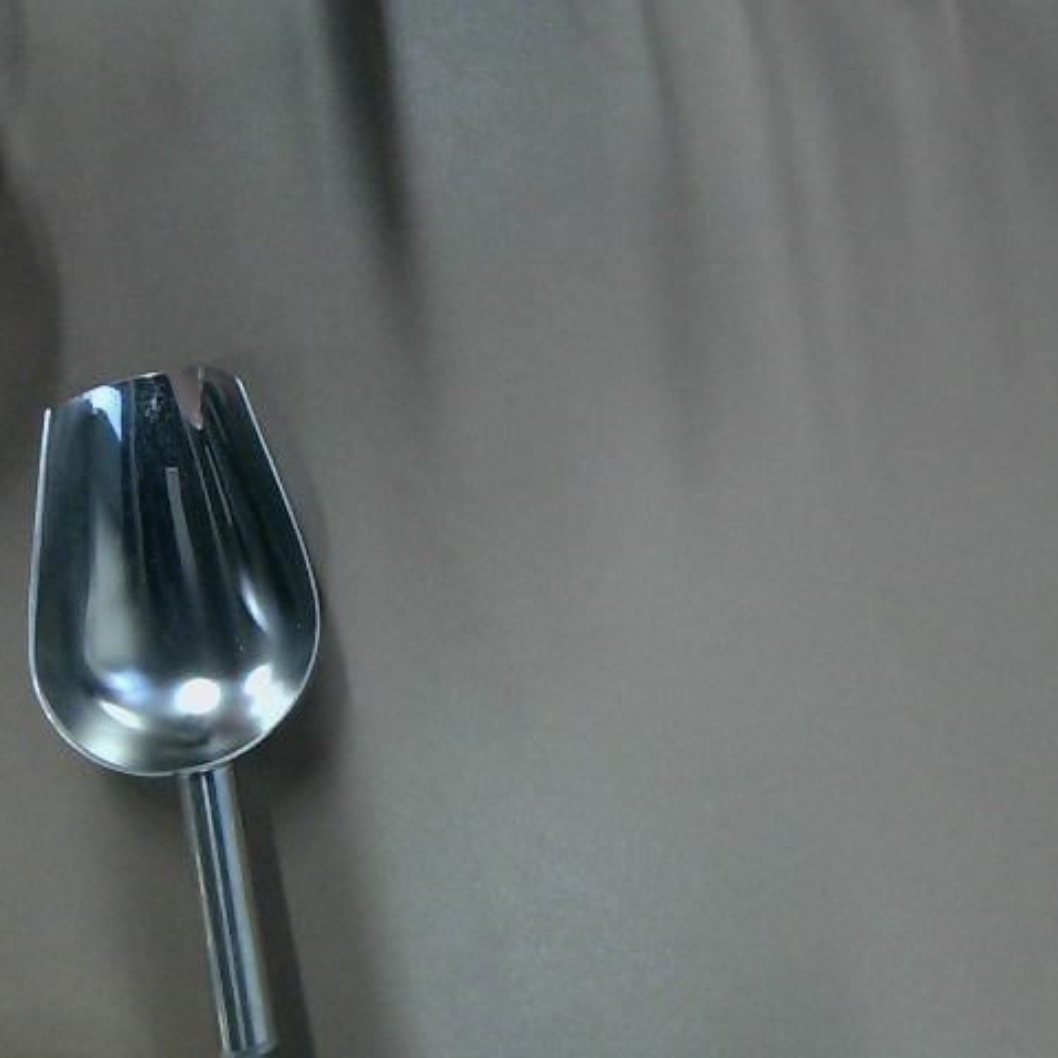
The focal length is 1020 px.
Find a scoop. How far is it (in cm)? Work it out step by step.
Location: (173, 594)
Edge pixels: (45, 711), (287, 711)
Size in the image = 287 − 45 = 242 px
Actual size ≈ 8.0 cm
Distance = focal length × actual size / size in the image = 1020 × 8.0 / 242 = 33.7 cm
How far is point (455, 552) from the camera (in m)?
0.40
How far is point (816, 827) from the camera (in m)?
0.41
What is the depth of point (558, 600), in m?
0.40
